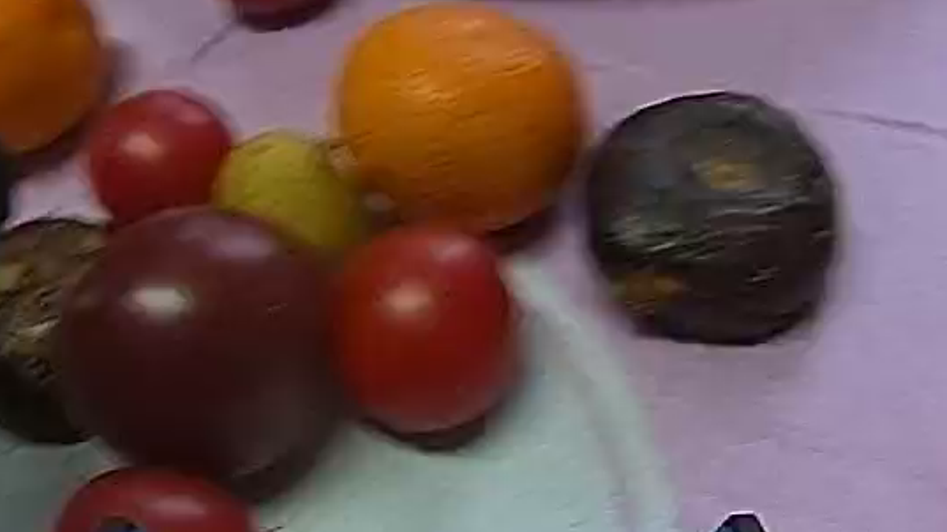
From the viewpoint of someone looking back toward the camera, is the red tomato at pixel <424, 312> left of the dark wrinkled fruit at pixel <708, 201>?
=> no
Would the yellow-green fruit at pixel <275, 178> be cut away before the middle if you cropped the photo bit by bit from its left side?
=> yes
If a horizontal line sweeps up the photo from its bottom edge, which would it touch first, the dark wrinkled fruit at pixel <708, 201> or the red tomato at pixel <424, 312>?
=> the red tomato
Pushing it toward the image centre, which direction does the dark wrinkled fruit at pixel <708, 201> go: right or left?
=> left
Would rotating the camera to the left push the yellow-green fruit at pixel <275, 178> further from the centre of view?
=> no
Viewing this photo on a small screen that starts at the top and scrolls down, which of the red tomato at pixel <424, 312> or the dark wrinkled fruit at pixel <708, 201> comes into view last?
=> the red tomato
